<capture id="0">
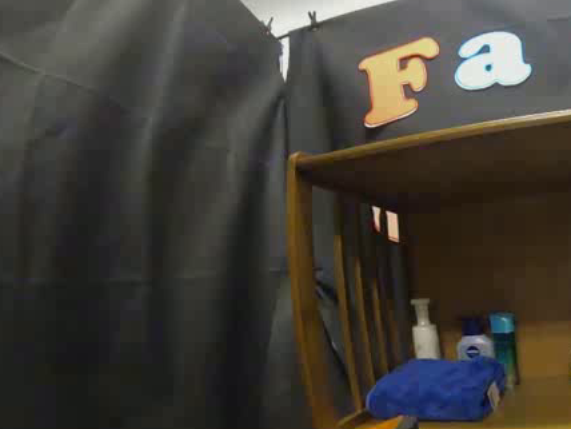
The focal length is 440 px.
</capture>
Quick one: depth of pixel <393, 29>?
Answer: 167.2 centimeters
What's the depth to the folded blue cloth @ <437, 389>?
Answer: 53.6 centimeters
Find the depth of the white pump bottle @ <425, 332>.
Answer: 75.0 centimeters
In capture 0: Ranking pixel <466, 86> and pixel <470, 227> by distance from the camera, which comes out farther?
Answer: pixel <466, 86>
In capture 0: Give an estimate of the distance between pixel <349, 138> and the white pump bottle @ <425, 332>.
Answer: 106.0 centimeters
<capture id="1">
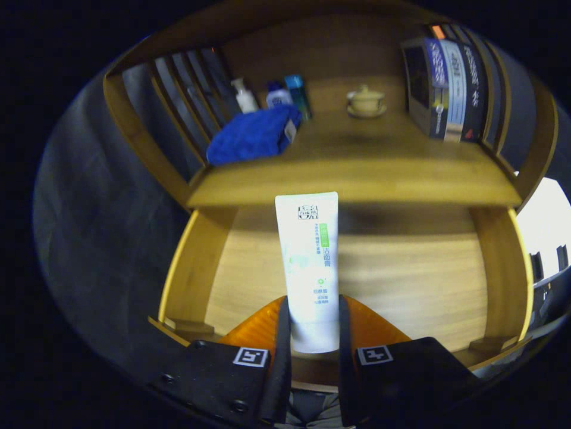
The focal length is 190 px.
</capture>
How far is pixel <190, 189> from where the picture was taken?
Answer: 35.7 centimeters
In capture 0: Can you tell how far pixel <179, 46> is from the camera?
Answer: 130.2 centimeters
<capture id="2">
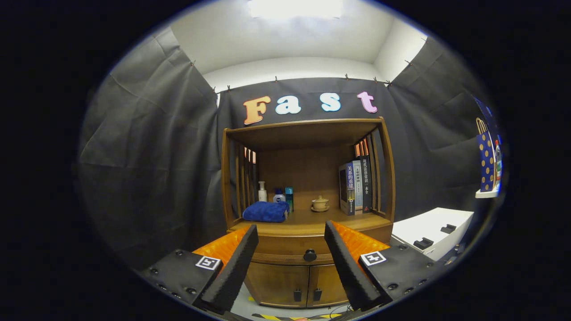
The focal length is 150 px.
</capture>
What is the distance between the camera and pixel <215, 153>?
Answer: 134.0 centimeters
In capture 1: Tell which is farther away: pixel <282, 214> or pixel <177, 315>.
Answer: pixel <177, 315>
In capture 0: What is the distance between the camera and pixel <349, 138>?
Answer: 164.0 centimeters
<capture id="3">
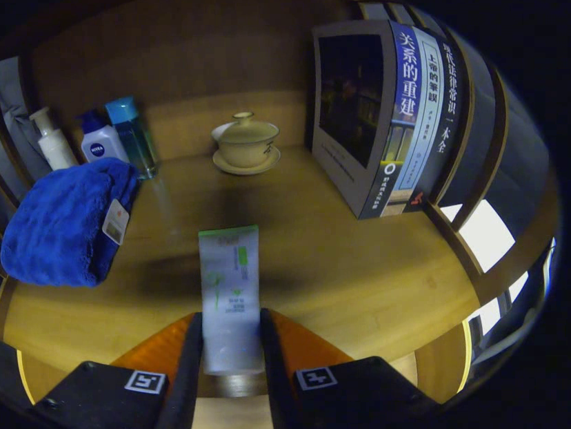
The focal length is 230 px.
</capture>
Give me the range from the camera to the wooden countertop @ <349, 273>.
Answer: 19.1 centimeters
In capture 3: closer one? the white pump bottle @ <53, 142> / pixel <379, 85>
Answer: pixel <379, 85>
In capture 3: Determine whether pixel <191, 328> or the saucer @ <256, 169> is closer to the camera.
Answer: pixel <191, 328>
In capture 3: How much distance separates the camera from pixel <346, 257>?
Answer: 20.5 centimeters
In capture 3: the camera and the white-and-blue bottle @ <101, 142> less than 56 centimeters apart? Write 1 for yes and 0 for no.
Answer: 1
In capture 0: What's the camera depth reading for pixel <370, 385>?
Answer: 63.4 centimeters
